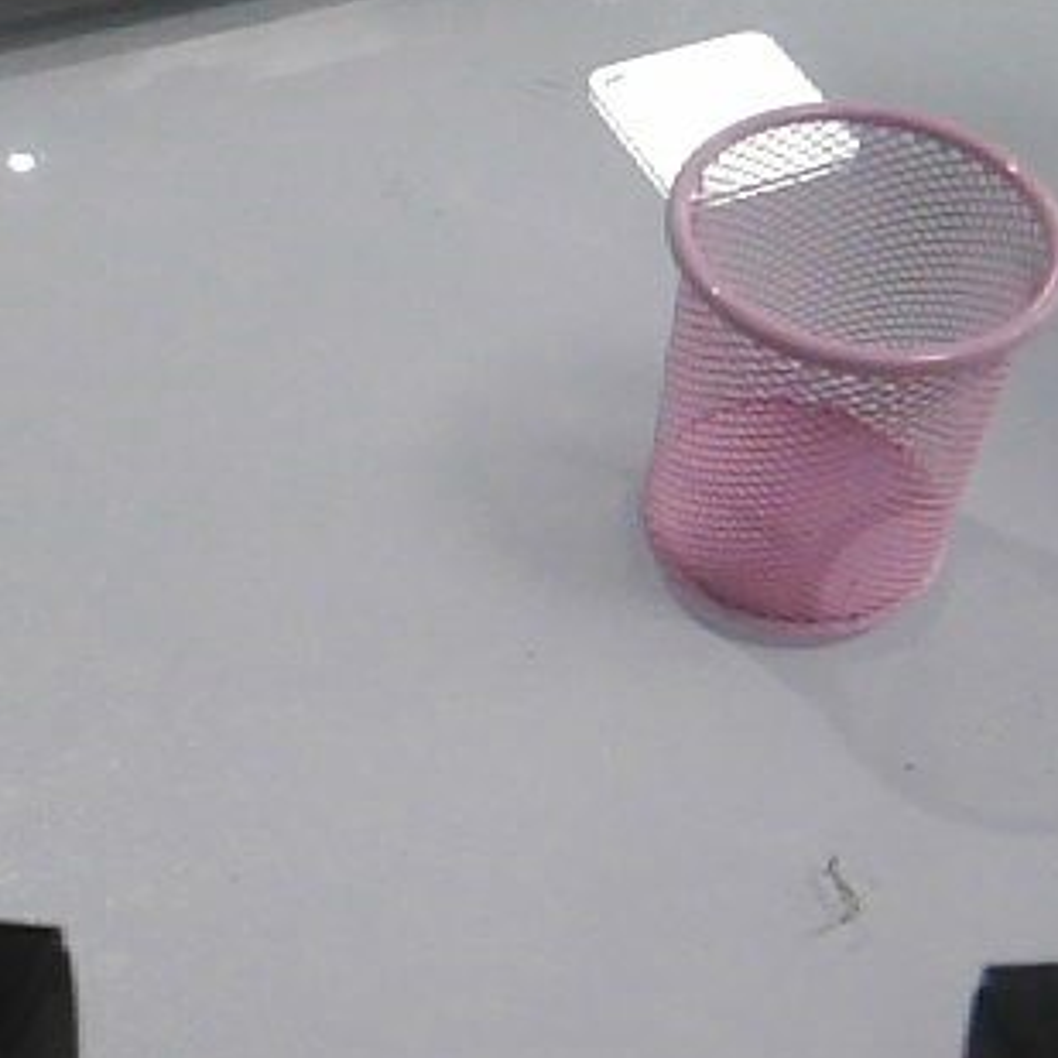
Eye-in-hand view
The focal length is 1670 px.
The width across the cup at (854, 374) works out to 0.08 m.
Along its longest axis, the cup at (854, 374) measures 0.13 m.
